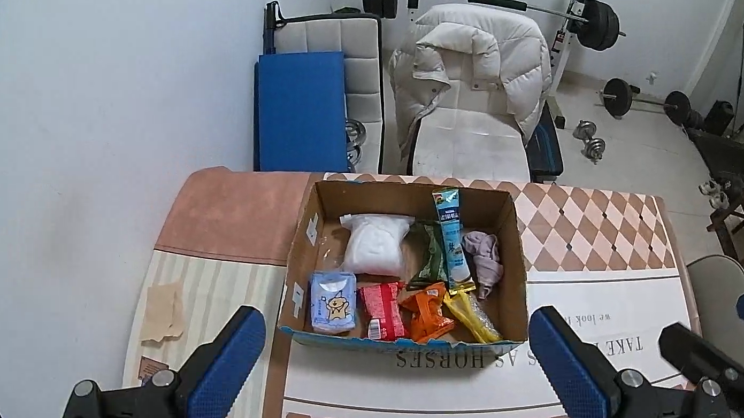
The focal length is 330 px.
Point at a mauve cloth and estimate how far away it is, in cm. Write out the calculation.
Location: (484, 256)
Edges: (476, 230), (493, 289)
Apparent size = √((493 - 476)² + (289 - 230)²) = 61 px
Physical size ≈ 10.2 cm
Depth = focal length × physical size / apparent size = 330 × 10.2 / 61 = 55.2 cm
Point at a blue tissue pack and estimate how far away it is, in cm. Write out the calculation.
Location: (331, 302)
Edges: (309, 303), (356, 303)
Apparent size = 356 - 309 = 47 px
Physical size ≈ 7.1 cm
Depth = focal length × physical size / apparent size = 330 × 7.1 / 47 = 49.9 cm
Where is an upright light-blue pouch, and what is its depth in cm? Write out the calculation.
Location: (452, 240)
Edges: (445, 190), (460, 286)
Apparent size = √((460 - 445)² + (286 - 190)²) = 97 px
Physical size ≈ 15.4 cm
Depth = focal length × physical size / apparent size = 330 × 15.4 / 97 = 52.4 cm
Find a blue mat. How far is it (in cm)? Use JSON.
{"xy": [297, 112], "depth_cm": 96.1}
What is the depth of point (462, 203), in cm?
53.5
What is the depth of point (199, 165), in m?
0.690
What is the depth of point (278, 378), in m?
0.434
